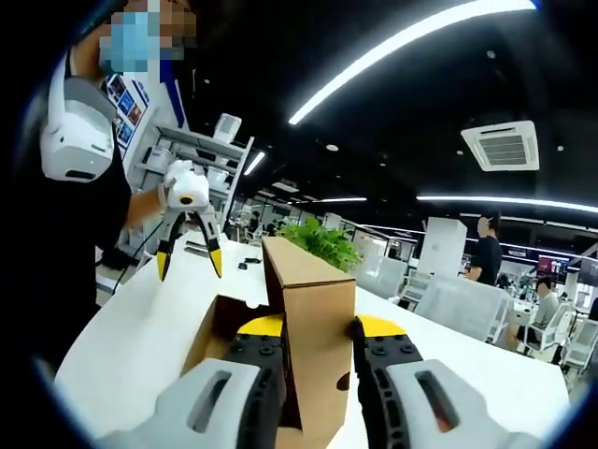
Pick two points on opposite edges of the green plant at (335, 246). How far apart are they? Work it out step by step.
Real size ≈ 31.3 cm
Endpoints: (294, 224), (359, 260)
Size in pixels = √((359 - 294)² + (260 - 224)²) = 74 px
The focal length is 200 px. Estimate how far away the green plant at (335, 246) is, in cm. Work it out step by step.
Depth = focal length · real size / size in pixels = 200 · 31.3 / 74 = 84.6 cm
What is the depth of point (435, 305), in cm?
83.9
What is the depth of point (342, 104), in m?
2.229
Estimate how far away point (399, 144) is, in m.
2.637
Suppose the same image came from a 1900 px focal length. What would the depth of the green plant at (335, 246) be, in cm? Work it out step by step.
Depth = focal length · real size / size in pixels = 1900 · 31.3 / 74 = 803.6 cm
